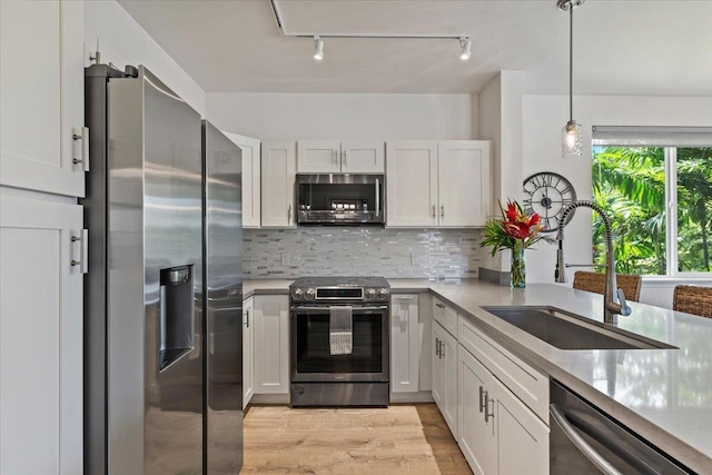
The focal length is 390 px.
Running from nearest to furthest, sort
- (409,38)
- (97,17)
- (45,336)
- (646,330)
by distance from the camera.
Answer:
1. (45,336)
2. (646,330)
3. (97,17)
4. (409,38)

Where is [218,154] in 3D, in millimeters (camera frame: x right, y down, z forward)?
(-600, -364, 1709)

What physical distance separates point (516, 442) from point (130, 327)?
52.8 inches

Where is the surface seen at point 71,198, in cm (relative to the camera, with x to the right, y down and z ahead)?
(-75, -10, 103)

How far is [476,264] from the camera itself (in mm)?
3545

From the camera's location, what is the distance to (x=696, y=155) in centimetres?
362

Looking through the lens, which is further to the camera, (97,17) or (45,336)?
(97,17)

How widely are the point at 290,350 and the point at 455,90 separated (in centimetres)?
259

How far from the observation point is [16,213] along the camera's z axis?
81cm

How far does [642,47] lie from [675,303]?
1.70 meters

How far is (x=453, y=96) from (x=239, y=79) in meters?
1.85

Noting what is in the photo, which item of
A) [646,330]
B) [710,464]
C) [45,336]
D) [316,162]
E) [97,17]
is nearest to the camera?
[710,464]

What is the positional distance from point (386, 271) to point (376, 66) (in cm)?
171

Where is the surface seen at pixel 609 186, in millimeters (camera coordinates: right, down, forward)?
(2377, -481, 3676)

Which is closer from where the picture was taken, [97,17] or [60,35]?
[60,35]

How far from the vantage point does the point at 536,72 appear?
303 cm

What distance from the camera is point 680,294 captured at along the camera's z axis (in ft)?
7.16

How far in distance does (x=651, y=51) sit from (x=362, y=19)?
2022 millimetres

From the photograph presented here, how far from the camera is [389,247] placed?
3.54 m

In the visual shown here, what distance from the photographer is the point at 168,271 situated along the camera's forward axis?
1.28m

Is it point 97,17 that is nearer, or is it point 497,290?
point 97,17

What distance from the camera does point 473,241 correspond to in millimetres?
3547

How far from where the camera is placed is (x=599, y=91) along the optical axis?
3416 millimetres
